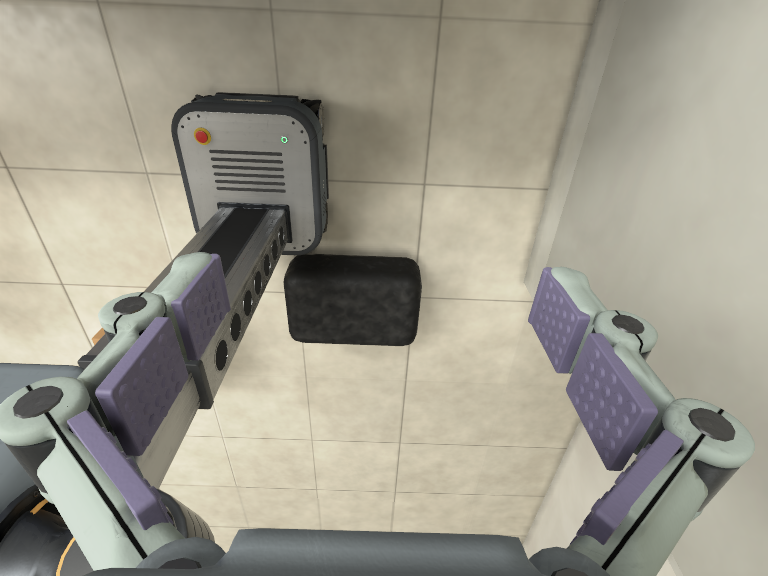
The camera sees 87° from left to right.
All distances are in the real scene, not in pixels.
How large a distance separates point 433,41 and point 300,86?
435 millimetres

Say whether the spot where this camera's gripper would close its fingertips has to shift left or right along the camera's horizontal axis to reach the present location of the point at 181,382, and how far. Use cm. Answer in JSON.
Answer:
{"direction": "left", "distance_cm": 5.4}

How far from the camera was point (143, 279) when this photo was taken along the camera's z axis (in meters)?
1.703

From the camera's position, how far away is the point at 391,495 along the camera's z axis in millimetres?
2582

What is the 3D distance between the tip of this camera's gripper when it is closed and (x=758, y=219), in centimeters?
76.2

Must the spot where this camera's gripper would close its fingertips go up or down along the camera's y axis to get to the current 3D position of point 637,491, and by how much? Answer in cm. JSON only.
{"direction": "down", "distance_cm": 3.5}

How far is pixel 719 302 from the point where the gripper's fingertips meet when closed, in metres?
0.794

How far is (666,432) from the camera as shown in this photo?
8.0 cm

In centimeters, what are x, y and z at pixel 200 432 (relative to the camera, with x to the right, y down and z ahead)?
(-102.4, 80.6, 225.5)

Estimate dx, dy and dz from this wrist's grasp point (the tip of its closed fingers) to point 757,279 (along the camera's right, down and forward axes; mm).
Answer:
(575, -13, 482)

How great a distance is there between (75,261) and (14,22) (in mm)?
835

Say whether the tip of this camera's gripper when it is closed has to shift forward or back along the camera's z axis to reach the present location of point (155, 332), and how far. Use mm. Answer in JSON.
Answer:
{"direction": "back", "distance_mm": 42}

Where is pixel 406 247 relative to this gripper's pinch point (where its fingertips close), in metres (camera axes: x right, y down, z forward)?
(0.090, -0.161, 1.467)

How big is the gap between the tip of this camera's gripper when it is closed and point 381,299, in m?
1.339

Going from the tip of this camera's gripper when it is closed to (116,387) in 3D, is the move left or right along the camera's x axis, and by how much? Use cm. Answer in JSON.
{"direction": "left", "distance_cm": 5.5}

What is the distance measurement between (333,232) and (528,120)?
79.2 centimetres

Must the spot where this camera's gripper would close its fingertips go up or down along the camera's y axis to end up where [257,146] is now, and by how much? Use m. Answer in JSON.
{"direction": "up", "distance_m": 0.404}

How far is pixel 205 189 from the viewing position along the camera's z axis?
1227 mm

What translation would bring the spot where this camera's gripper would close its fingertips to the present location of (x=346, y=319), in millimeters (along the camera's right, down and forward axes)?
(-141, 120, 1390)

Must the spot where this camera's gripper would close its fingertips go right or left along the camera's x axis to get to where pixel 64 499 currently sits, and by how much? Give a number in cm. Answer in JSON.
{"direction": "left", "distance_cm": 5.5}
